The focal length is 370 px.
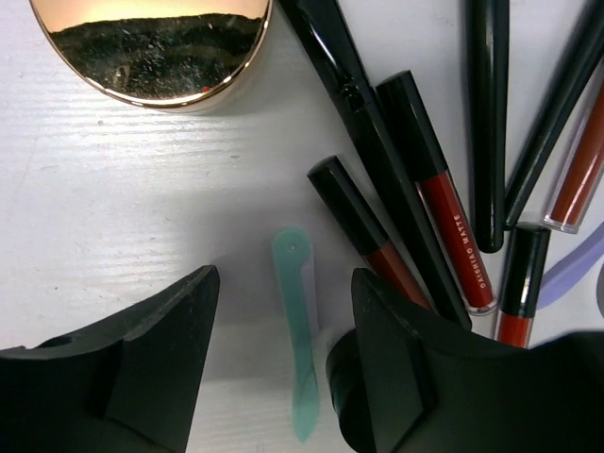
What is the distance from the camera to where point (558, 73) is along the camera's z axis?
5.38 inches

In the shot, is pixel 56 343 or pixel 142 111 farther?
pixel 142 111

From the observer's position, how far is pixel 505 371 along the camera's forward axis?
44 mm

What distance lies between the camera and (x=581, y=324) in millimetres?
170

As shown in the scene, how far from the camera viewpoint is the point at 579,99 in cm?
14.0

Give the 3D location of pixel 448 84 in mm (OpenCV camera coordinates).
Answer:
(55, -54, 134)

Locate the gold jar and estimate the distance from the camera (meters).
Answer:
(151, 38), 0.083 meters

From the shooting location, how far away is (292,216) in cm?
14.4

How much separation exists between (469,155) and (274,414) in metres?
0.141

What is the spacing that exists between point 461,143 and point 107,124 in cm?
13.1

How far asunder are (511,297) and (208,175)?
135 mm

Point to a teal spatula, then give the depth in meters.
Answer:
(298, 349), 0.160 meters

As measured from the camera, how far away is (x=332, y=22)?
11.8cm

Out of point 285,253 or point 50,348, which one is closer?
point 50,348

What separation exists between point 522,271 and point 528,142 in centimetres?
5.2

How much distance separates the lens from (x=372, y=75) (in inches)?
5.17

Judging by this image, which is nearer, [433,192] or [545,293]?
[433,192]

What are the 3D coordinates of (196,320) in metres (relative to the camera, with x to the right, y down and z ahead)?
(-0.032, 0.028, 0.117)

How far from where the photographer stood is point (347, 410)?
0.449ft
